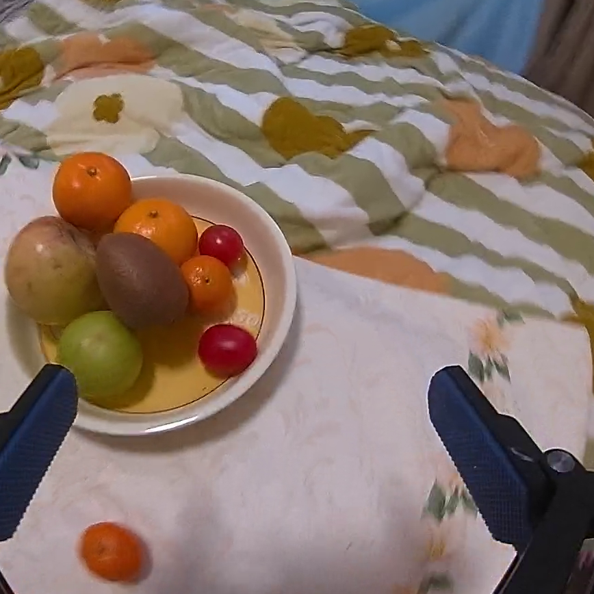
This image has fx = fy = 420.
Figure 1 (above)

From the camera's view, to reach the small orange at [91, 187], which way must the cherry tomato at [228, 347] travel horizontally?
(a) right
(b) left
b
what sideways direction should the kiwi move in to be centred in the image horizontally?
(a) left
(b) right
b
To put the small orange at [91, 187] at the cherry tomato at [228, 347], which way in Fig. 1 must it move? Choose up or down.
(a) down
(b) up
a
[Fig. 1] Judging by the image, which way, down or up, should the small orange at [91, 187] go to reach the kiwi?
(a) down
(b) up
a
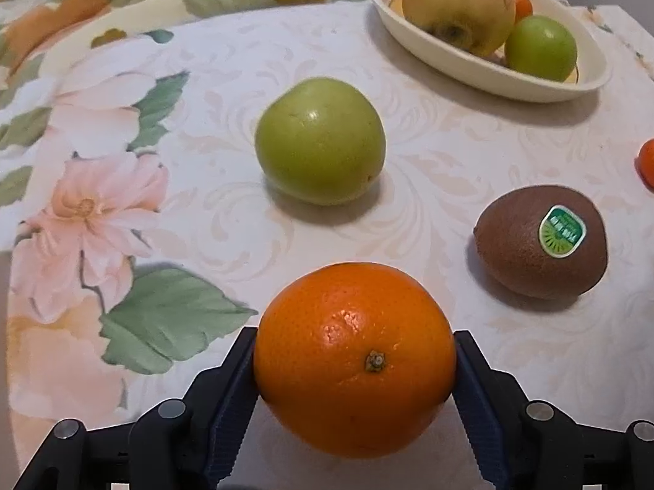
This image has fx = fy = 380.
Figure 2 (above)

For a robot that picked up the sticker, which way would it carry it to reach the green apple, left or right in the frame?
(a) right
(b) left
b
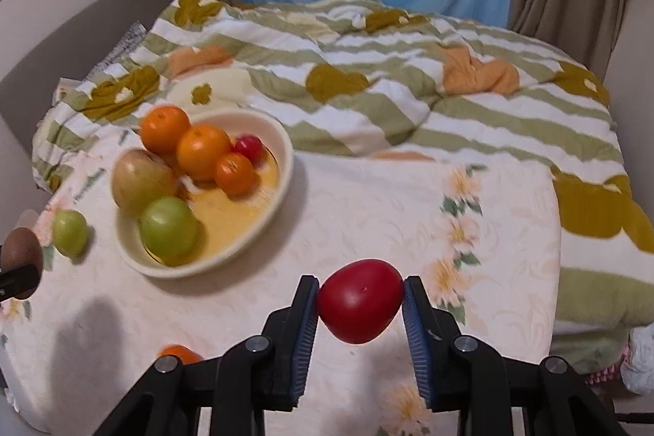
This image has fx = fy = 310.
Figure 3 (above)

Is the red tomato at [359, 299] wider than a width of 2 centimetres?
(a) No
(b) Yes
b
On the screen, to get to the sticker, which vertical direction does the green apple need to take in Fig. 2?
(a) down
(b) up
a
